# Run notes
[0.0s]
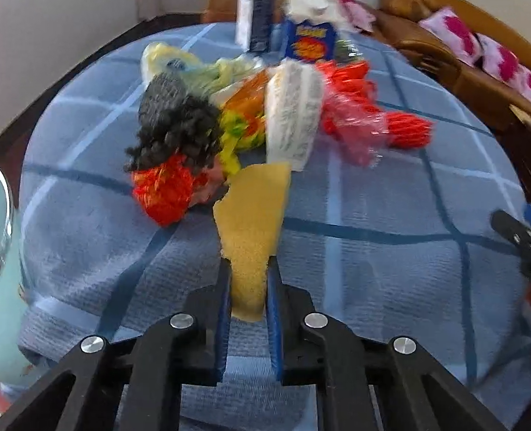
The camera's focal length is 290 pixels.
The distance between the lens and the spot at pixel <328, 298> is 154 millimetres.
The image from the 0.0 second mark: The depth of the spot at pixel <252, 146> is 228 millimetres.
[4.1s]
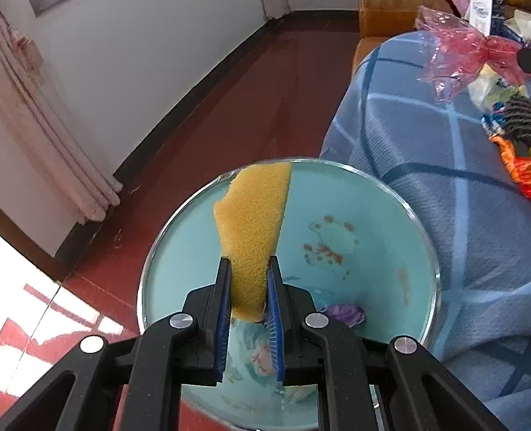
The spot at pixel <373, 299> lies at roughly 302 millimetres from the camera.
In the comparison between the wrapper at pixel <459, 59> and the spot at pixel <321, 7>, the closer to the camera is the wrapper at pixel <459, 59>.
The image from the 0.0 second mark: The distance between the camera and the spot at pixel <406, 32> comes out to 1453 millimetres.
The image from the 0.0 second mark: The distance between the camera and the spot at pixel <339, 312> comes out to 145 millimetres.
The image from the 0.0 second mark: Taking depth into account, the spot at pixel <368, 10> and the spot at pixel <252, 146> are 2381 millimetres apart.
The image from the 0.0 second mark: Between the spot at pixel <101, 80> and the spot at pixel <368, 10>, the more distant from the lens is the spot at pixel <368, 10>.
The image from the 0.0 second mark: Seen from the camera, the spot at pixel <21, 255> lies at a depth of 147 millimetres.
